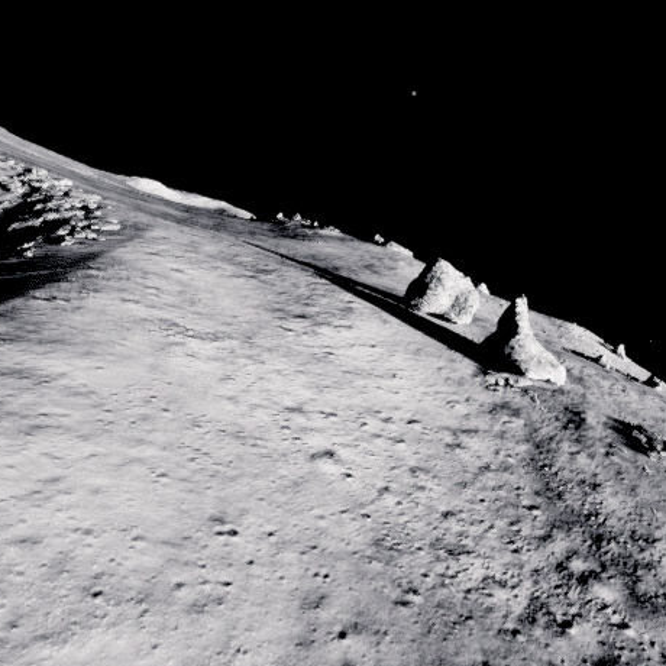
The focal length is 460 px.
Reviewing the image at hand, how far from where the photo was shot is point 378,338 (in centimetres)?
3836

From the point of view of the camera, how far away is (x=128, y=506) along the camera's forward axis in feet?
42.6

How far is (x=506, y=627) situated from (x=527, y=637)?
0.72 meters

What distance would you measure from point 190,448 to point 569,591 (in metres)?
15.7

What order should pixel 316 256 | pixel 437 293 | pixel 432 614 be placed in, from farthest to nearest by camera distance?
pixel 316 256
pixel 437 293
pixel 432 614

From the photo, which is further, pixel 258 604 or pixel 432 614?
pixel 432 614

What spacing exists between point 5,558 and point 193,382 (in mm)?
11256

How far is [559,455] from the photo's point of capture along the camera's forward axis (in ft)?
101

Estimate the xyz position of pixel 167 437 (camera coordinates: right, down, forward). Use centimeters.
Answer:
(-603, 374, 1658)

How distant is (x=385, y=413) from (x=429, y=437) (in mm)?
2677

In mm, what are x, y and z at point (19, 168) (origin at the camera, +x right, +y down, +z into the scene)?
(-35831, -18738, 48412)

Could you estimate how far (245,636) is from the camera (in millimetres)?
11546

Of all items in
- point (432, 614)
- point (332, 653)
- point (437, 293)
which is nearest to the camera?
point (332, 653)

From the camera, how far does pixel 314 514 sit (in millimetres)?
17353

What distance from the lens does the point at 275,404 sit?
75.0 feet

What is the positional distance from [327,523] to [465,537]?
667 cm

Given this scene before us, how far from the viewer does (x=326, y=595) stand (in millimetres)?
14183

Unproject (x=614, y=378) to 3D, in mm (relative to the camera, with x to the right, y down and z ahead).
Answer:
(30265, 4666, 54061)

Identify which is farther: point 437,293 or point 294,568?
point 437,293

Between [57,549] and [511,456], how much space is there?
80.6 ft

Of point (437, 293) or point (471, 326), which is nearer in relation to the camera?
point (437, 293)

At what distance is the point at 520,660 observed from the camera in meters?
15.6

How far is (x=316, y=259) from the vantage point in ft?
238
